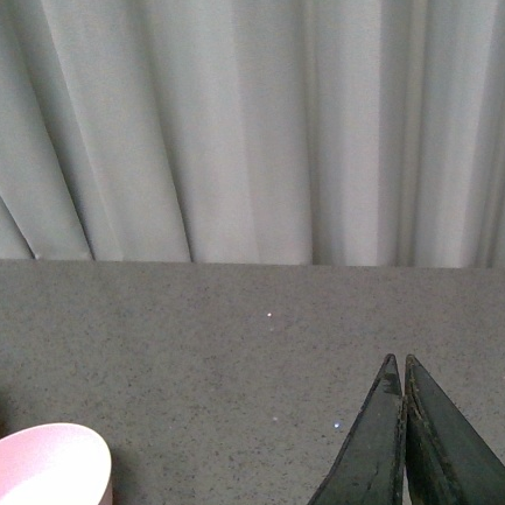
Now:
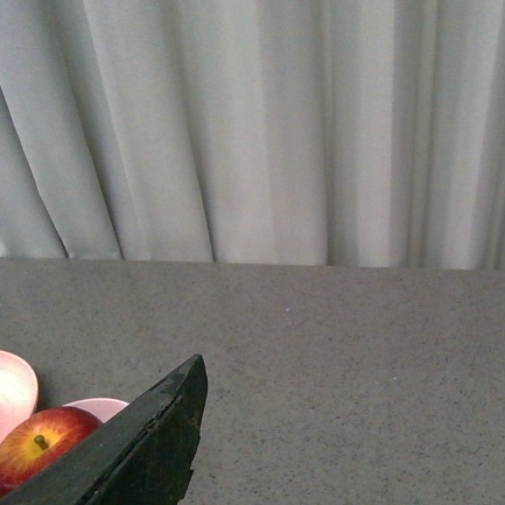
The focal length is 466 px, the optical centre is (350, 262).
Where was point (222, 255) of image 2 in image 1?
[200, 255]
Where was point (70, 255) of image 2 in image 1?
[36, 256]
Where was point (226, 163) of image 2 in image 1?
[202, 157]
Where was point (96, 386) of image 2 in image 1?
[58, 404]
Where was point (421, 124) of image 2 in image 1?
[411, 114]
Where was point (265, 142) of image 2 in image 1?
[243, 134]
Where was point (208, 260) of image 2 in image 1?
[185, 260]
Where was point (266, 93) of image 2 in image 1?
[242, 81]
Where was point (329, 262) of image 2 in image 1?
[314, 261]
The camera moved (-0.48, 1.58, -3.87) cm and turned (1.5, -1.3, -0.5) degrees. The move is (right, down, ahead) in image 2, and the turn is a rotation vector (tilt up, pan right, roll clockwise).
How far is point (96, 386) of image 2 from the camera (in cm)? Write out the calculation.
In image 1: (58, 404)
Lens distortion: small
Corrected for the turn = (58, 404) rotated by (-1.5, 1.3, 0.5) degrees = (69, 413)
Shift in x = 69 - 96 = -27 px
Pixels from centre = 69 - 350 = -281 px
Depth = (focal length * move right - pixels from centre * move ahead) / shift = (466 * (-0.48) - (-281) * (-3.87)) / (-27) = (-223.68 - 1087.47) / (-27) = -1311.15 / (-27) = 48.6 cm
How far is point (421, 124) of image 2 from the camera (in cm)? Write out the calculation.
In image 1: (411, 114)
Lens distortion: small
Corrected for the turn = (411, 114) rotated by (-1.5, 1.3, 0.5) degrees = (422, 127)
Shift in y = 127 - 124 = 3 px, too small to triangulate
Depth ≈ 62.1 cm
